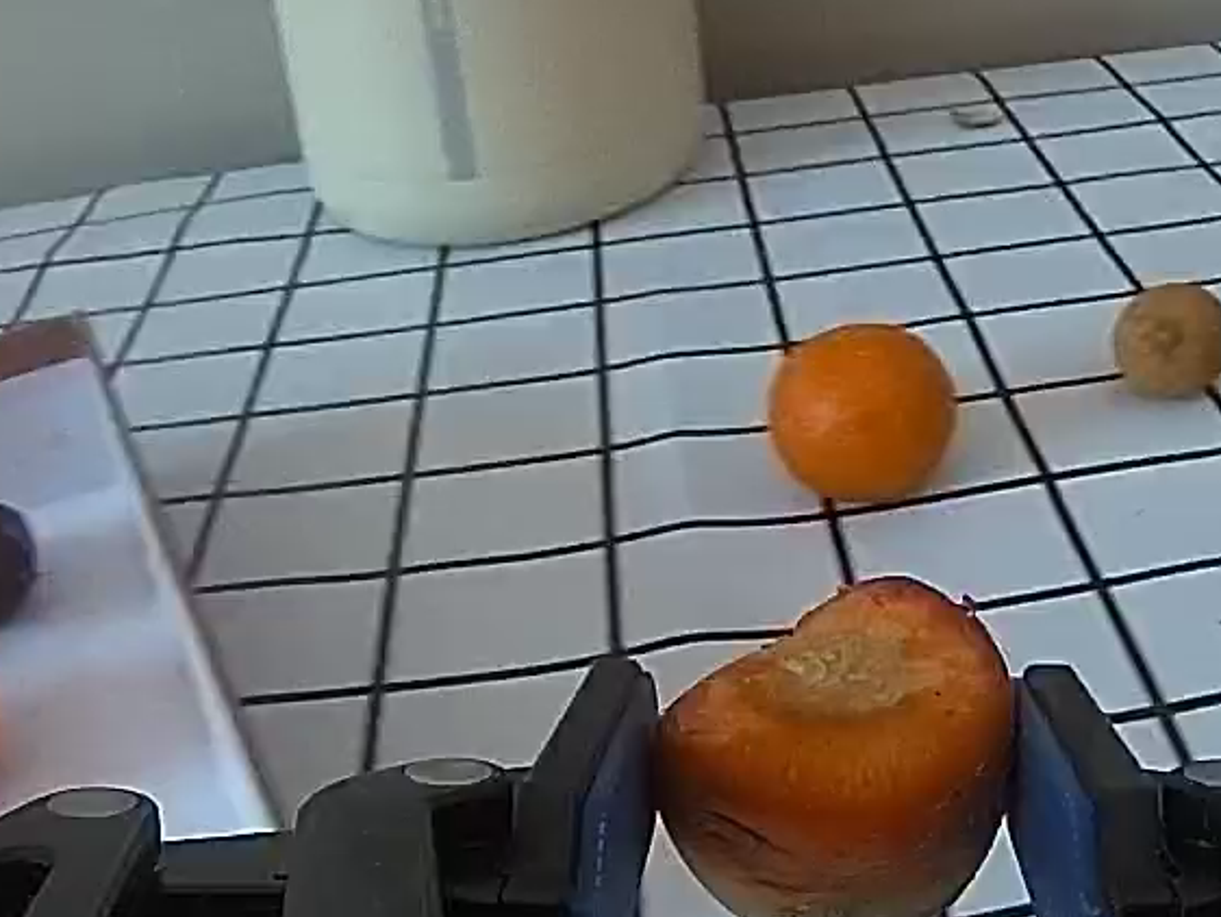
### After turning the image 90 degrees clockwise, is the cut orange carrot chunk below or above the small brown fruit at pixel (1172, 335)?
above

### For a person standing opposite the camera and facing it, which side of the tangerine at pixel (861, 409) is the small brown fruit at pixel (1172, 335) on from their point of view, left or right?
left

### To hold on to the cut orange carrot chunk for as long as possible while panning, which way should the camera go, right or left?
right

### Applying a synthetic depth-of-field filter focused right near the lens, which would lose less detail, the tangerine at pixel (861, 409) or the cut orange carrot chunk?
the cut orange carrot chunk

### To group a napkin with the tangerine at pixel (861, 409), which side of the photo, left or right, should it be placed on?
right

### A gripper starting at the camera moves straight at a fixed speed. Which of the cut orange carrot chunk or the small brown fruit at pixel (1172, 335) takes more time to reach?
the small brown fruit

